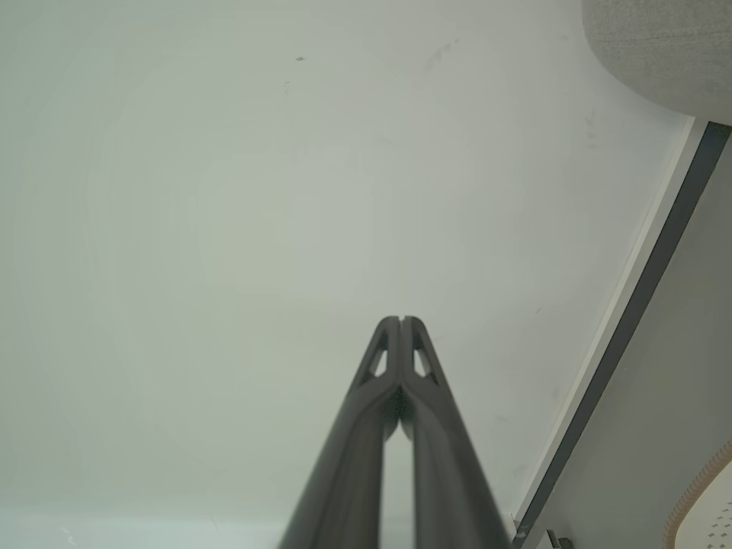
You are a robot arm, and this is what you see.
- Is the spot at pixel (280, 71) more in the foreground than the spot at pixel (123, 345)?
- Yes
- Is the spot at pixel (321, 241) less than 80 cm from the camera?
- Yes
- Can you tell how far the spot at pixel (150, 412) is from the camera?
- 75.1 cm
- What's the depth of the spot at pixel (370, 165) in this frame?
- 52.4 cm
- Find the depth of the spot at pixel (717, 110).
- 24.2 cm
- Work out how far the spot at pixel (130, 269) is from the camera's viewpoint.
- 60.7 cm
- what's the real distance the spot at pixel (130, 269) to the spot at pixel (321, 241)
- 29.9 cm
